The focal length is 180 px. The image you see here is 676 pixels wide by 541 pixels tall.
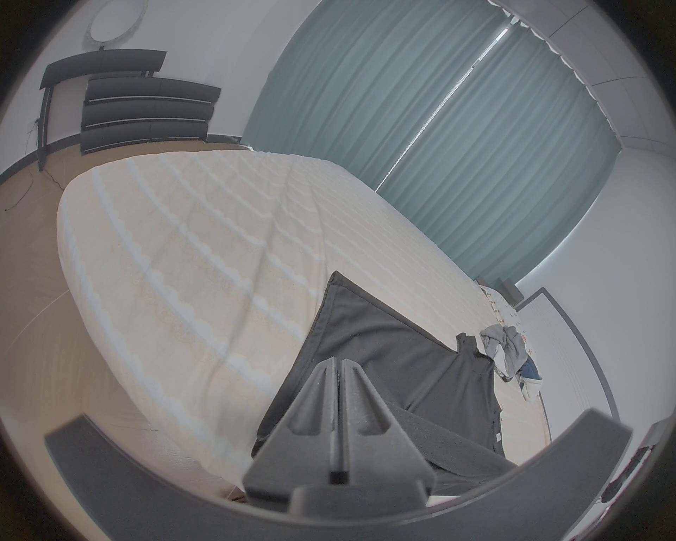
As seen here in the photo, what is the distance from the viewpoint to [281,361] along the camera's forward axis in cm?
18.9

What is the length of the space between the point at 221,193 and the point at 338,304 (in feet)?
1.032

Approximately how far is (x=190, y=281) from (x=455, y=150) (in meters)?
1.773

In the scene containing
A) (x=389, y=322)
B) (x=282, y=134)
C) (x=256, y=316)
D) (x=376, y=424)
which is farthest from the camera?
(x=282, y=134)

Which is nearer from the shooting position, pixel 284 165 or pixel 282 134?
pixel 284 165

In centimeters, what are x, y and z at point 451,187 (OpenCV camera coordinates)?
(95.3, -69.1, 129.8)

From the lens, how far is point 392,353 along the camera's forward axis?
10.96 inches

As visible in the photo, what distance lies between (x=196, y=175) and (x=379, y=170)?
147.9 cm

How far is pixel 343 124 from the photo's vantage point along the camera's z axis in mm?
1354

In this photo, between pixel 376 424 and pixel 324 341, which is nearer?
pixel 376 424

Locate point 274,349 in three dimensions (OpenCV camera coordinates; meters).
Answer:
(-0.072, 0.091, 0.194)

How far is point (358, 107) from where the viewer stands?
1.243 metres

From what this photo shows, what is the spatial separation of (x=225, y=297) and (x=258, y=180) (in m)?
0.360

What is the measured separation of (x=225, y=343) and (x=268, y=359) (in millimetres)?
49

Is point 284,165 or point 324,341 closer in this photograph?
point 324,341

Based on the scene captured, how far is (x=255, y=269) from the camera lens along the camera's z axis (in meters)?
0.247

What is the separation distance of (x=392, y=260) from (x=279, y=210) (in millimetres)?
354

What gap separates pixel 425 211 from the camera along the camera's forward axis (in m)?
1.465

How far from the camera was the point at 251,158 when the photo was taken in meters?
0.487

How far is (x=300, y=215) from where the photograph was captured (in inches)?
16.46

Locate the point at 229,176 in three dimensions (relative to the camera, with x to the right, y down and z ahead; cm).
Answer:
(-25.2, -21.9, 36.0)

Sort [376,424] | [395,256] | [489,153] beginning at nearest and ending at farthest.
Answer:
[376,424]
[395,256]
[489,153]

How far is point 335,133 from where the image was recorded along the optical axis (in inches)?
55.68
